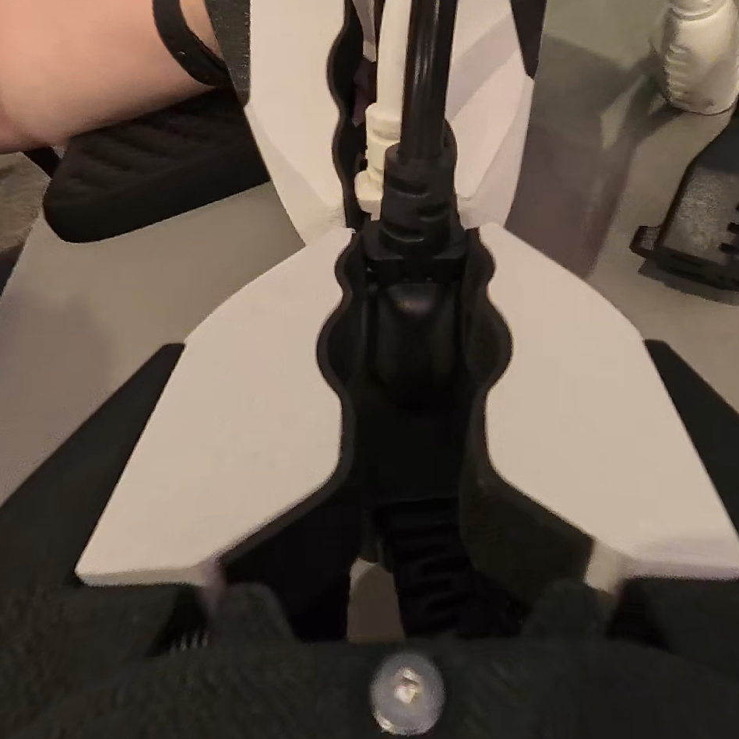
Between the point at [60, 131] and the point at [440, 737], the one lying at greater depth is the point at [60, 131].
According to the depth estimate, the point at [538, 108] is 24.6cm from the camera.
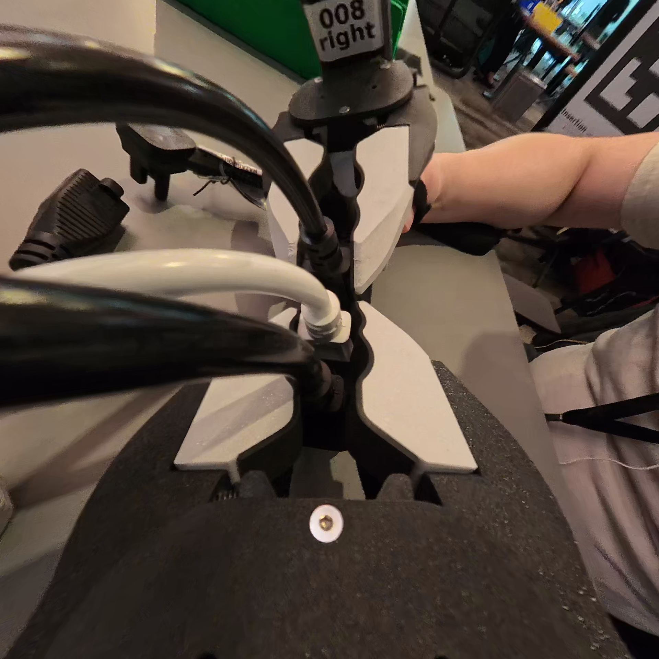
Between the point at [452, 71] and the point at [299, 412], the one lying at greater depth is the point at [452, 71].
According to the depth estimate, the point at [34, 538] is 10.4cm from the camera.
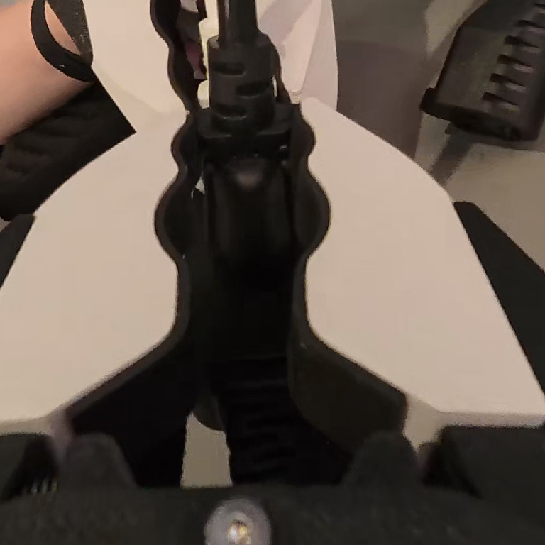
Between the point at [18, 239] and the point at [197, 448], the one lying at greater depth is the point at [197, 448].
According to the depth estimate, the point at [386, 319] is 7.9cm from the camera.
